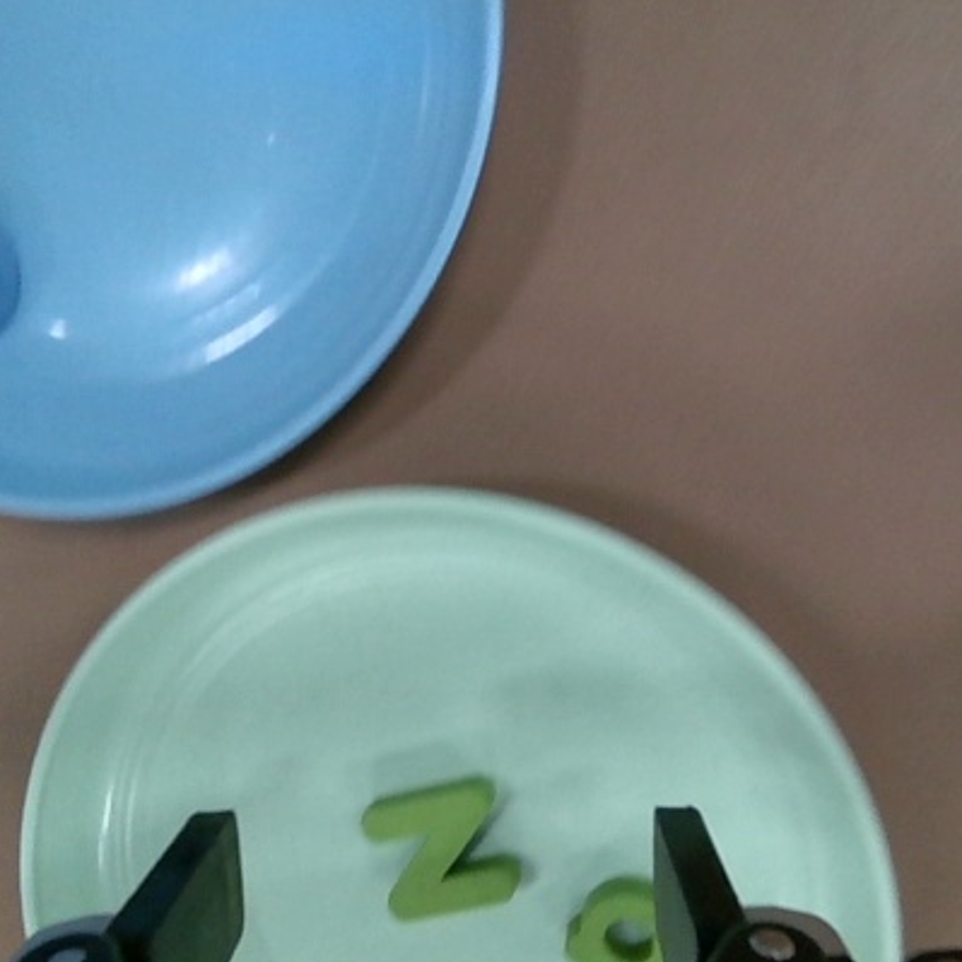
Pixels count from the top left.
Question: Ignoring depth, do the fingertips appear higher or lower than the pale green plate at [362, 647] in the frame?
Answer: lower

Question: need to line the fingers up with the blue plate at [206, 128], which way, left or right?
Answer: left

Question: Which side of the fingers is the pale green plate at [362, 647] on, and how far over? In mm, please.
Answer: 24 mm to the left

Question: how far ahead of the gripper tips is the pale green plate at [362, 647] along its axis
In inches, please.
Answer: around 2.5 in

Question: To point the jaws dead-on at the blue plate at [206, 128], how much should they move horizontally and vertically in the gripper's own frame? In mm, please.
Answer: 59 mm to the left and 139 mm up

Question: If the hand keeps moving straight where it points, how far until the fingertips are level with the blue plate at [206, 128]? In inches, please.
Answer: around 2.7 in

